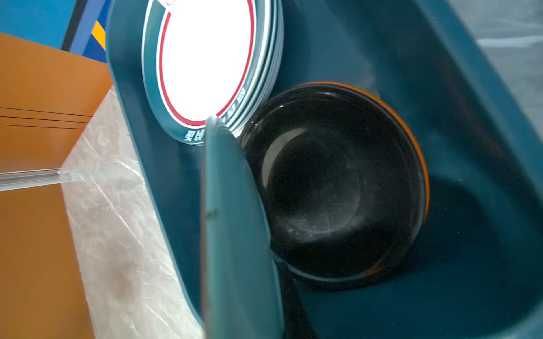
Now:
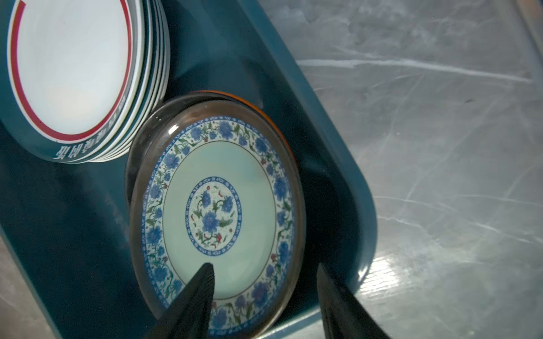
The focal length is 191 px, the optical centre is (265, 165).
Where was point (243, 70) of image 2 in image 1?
[358, 59]
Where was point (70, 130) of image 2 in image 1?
[197, 118]
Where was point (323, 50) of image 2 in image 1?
[477, 28]
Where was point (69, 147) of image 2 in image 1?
[195, 131]
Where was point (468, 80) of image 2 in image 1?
out of view
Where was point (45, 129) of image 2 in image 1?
[178, 116]
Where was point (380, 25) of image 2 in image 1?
out of view
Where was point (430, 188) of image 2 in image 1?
out of view
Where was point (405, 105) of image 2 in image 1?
out of view
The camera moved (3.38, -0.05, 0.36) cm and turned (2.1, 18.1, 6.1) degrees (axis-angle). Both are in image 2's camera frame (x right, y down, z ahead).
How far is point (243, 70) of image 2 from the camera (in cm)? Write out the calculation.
Match in image 1: (358, 59)
Lens distortion: small, but non-square pixels can throw off triangulation
Depth ≈ 16.4 cm
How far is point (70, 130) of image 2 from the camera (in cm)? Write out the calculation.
Match in image 1: (197, 118)
Lens distortion: small
With the camera's turn undone = (197, 118) rotated by (-2.1, -18.1, -6.1) degrees = (113, 130)
Disparity in x = 113 - 70 = 43 px
Pixels from centre = 113 - 265 = -152 px
Depth = (focal length × move right - pixels from centre × move ahead) / disparity = (191 × 3.38 - (-152) × 0.36) / 43 = (645.58 - (-54.72)) / 43 = 700.3 / 43 = 16.3 cm
